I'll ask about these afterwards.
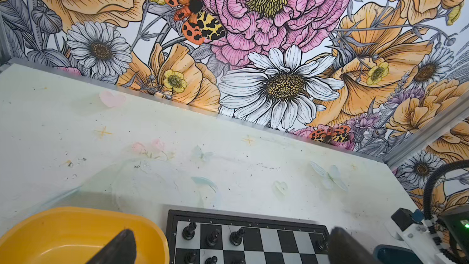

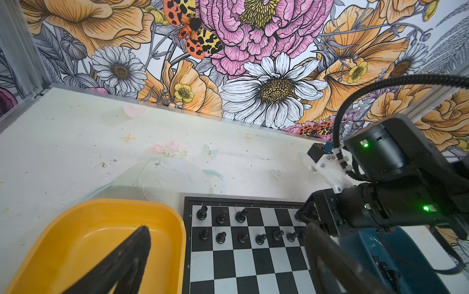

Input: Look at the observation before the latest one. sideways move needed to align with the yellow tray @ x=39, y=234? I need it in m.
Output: That's 0.215m to the left.
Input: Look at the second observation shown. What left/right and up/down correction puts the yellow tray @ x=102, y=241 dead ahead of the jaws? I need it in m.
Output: It needs 0.187m to the left and 0.147m down.
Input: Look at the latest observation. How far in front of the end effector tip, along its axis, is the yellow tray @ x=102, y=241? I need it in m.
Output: Roughly 0.098m ahead of the tips.
